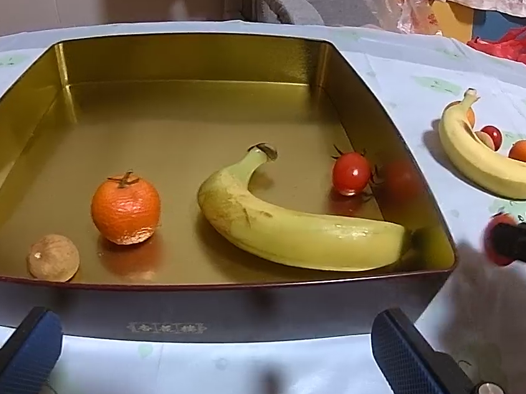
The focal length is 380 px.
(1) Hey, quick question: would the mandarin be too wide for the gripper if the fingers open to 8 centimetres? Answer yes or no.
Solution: no
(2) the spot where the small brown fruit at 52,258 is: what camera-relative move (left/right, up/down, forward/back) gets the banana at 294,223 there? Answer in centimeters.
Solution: 12.5 left, 1.8 down and 1.2 back
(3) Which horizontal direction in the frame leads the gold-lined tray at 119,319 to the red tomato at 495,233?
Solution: right
